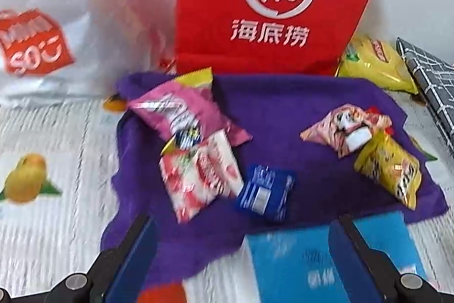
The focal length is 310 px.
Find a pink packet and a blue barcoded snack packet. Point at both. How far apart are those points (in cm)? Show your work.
Pink packet: at (178, 112), depth ≈ 28.2 cm
Blue barcoded snack packet: at (263, 194), depth ≈ 29.0 cm
Difference across the image ≈ 11.3 cm
Depth difference = 29.0 − 28.2 = 0.8 cm
Straight-line distance = √(difference across the image² + depth difference²) = √(11.3² + 0.8²) = 11.3 cm
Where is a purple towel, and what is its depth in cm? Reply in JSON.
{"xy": [274, 107], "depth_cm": 39.3}
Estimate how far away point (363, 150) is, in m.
0.331
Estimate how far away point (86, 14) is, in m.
0.250
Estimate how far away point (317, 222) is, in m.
0.295
